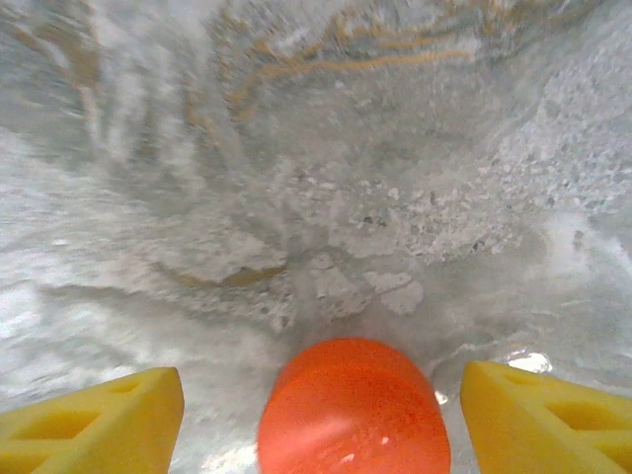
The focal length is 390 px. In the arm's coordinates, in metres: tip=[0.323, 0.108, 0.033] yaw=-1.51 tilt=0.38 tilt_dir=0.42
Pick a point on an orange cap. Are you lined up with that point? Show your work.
Orange cap: at (354, 410)
Where the gripper would land: (323, 376)
Offset right in the picture ≈ 0.008 m
Offset up in the picture ≈ -0.009 m
Picture right, in the arm's axes = (cos(yaw), sin(yaw)) = (cos(-1.51), sin(-1.51)) = (0.061, -0.998)
Picture up, in the arm's axes = (-sin(yaw), cos(yaw)) = (0.998, 0.061)
Move = offset right × picture right + offset up × picture up = 0.008 × (0.061, -0.998) + (-0.009) × (0.998, 0.061) = (-0.008, -0.009) m
Target = tip + move = (0.323, 0.108) + (-0.008, -0.009) = (0.315, 0.099) m
Length of the move = √((-0.008)² + (-0.009)²) = 0.012 m
Lined up (within 0.02 m)? 0.012 < 0.02, so yes
